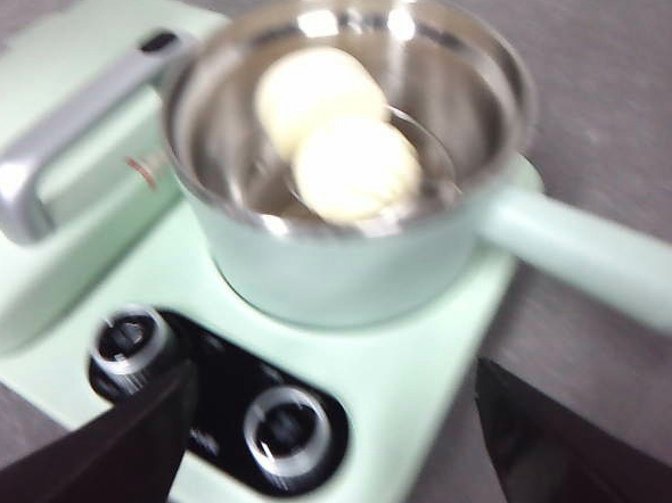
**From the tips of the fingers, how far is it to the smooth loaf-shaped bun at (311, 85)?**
17 cm

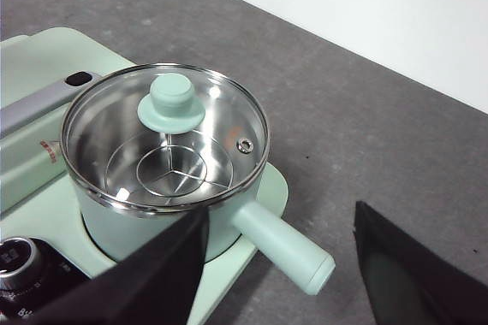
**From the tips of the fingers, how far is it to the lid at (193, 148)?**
23 cm

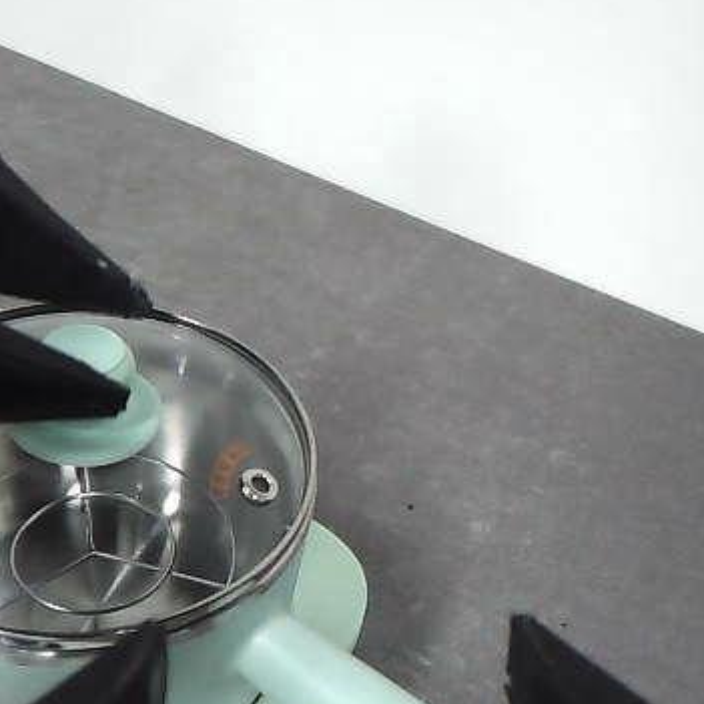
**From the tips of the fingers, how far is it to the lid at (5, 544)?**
23 cm

